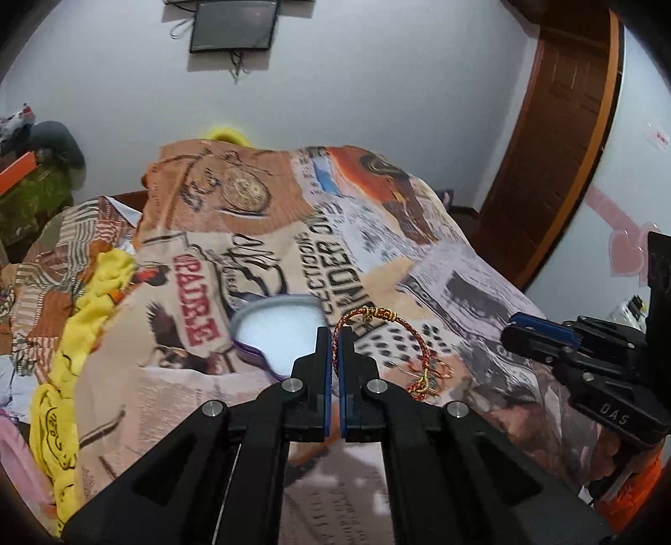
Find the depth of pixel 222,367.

About 23.1 cm

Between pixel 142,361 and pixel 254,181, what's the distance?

About 49.3 cm

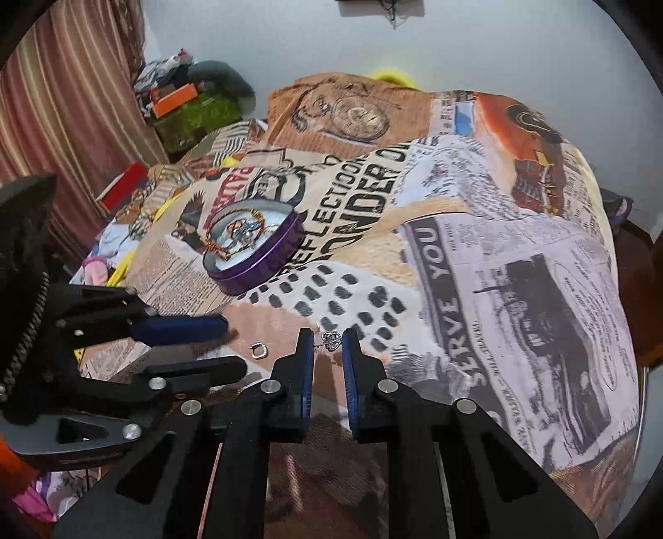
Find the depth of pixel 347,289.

About 16.4 cm

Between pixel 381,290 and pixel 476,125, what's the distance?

About 55.9 cm

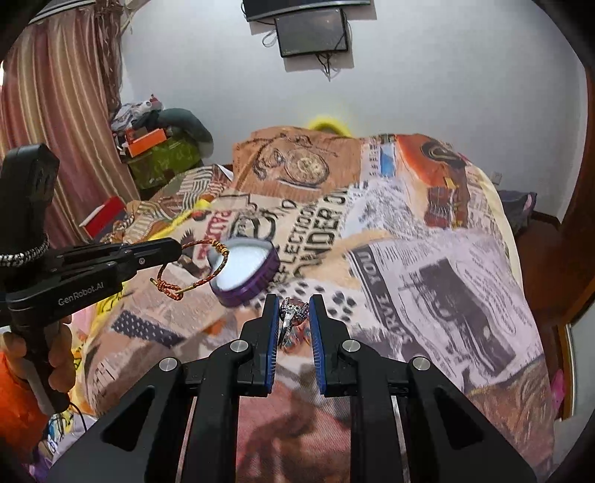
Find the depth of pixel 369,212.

About 35.0 cm

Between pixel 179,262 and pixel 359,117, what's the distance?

About 131.2 cm

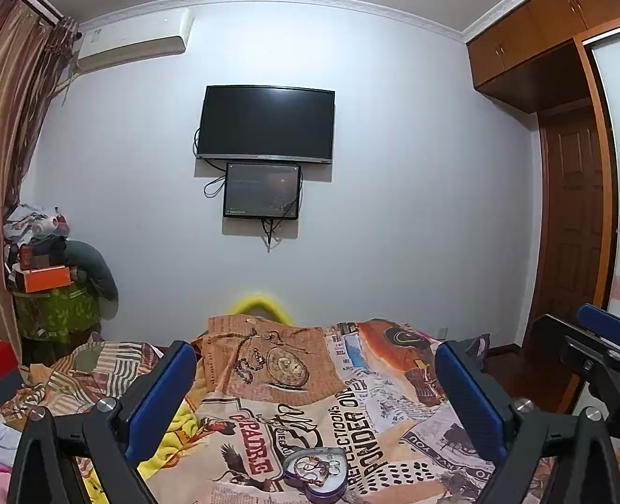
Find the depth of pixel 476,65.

About 152.5 cm

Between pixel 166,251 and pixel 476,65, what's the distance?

About 245.4 cm

